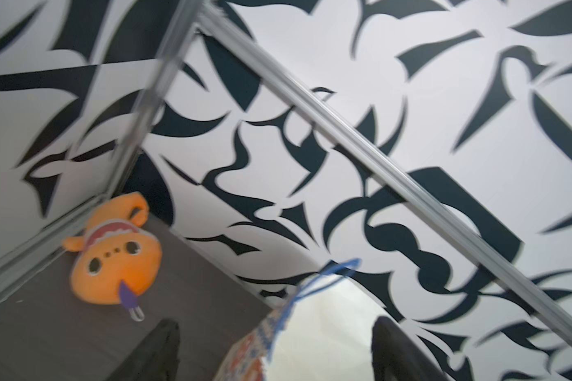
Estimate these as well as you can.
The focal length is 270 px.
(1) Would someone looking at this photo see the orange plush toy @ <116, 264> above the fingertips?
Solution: Yes
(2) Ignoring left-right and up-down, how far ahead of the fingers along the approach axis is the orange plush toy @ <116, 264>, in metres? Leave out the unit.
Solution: 0.241
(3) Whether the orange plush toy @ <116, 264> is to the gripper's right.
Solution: No
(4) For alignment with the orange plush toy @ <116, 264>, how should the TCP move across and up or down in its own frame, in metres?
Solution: left by 0.223 / down by 0.195
